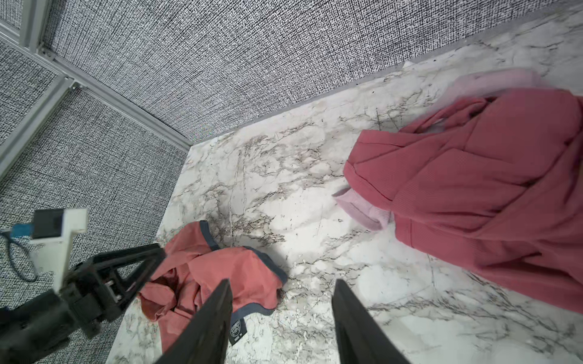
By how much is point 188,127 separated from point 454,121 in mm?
796

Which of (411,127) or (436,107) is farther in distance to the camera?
(436,107)

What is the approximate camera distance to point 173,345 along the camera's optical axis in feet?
0.196

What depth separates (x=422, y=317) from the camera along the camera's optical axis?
247 mm

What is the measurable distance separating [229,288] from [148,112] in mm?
854

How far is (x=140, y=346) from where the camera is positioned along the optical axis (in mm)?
505

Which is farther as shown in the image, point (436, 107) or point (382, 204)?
point (436, 107)

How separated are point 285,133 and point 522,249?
42.3 centimetres

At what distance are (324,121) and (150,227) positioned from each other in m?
0.714

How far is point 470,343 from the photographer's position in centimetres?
22.0

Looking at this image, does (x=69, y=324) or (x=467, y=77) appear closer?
(x=69, y=324)

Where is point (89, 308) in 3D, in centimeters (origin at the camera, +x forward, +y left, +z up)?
(22.6, 22.8, -13.4)

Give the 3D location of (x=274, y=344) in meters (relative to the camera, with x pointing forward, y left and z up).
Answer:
(0.328, 0.027, -0.240)

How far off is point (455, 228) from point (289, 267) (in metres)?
0.250

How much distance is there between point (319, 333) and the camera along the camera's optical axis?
0.299 meters

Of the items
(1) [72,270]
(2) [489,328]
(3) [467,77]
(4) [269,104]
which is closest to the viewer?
(2) [489,328]

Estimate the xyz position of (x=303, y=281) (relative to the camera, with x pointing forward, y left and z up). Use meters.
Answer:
(0.341, -0.020, -0.152)

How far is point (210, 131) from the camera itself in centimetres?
75.9

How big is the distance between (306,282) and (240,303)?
0.133 meters

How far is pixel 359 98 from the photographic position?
42.2 cm

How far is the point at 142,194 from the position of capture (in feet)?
2.372

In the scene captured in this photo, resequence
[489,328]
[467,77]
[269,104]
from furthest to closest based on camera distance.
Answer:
[269,104] > [467,77] > [489,328]

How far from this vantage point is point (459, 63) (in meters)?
0.333
